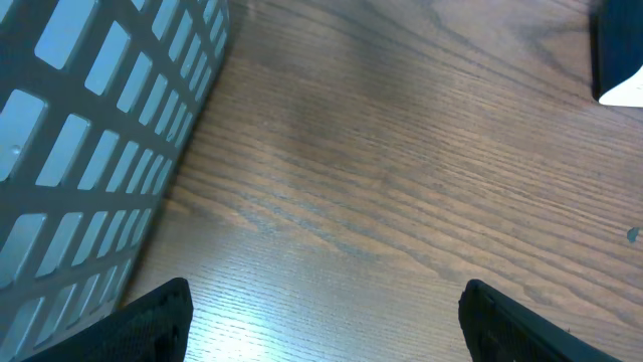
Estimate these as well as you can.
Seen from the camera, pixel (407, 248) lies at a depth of 0.29m.
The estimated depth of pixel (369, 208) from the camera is 0.29m.
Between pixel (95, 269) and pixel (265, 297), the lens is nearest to pixel (95, 269).
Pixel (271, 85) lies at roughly 0.29m from the camera.
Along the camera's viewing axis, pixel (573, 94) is 0.32m out.
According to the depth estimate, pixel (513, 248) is 0.29m from the camera.
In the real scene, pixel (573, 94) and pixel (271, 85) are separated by 0.29m, point to point.
